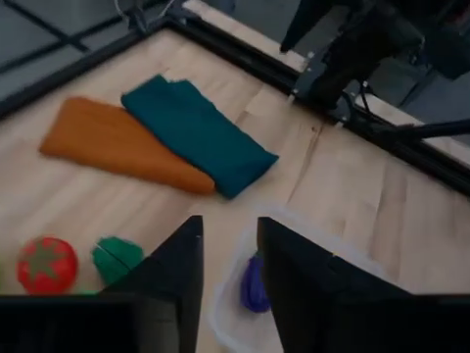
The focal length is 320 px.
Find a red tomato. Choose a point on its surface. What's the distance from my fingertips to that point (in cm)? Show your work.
Where the fingertips would meet: pixel (232, 234), depth ≈ 11.0 cm
Red tomato: pixel (47, 266), depth ≈ 29.0 cm
Ahead = object depth - fingertip depth = 29.0 - 11.0 = 18.0 cm
Right of the fingertips ≈ -15.3 cm
Down from the fingertips ≈ 6.1 cm
Distance = sqrt(ahead^2 + right^2 + down^2) = sqrt(18.0^2 + (-15.3)^2 + 6.1^2) = 24.4 cm
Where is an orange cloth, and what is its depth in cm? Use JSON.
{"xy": [97, 136], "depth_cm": 44.2}
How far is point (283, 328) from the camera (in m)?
0.084
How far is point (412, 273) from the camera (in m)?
0.457
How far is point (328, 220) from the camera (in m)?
0.478
